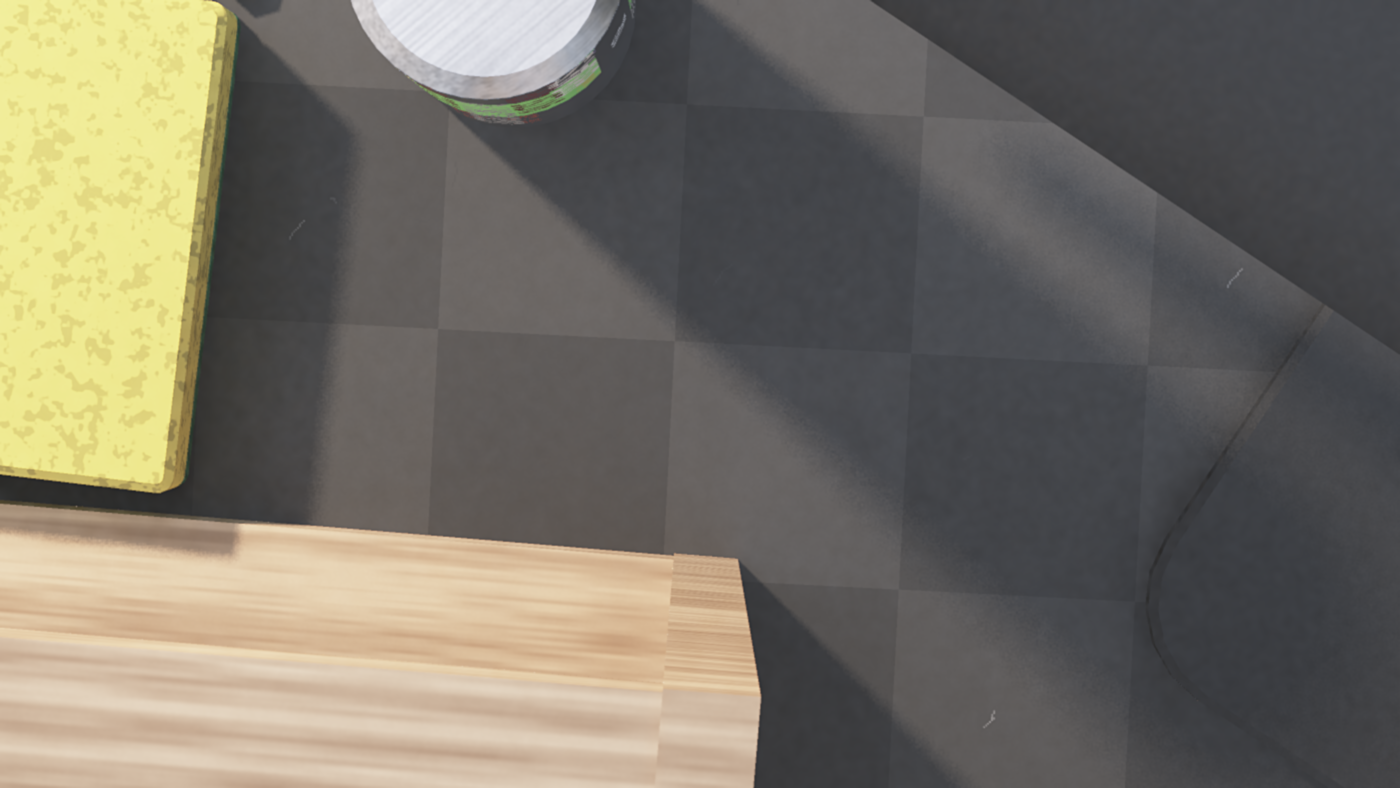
Camera distance of point (470, 747)?
Roughly 59 cm
Using depth, how far is point (1384, 317) from point (1134, 704)?
Roughly 16 cm
Am I right that point (440, 646) is closer to the camera than point (1384, 317), or not?
No
At what distance from the camera does point (446, 80) appear?
Roughly 77 cm
How far is point (446, 80) located from point (994, 747)?
Roughly 22 cm
Point (1134, 704) vs point (195, 707): is the first one farther from the camera?
Yes
Compute the depth of point (994, 747) in camera coordinates.
Roughly 91 cm
What's the distance between point (195, 707) and point (440, 646)?
Roughly 30 cm
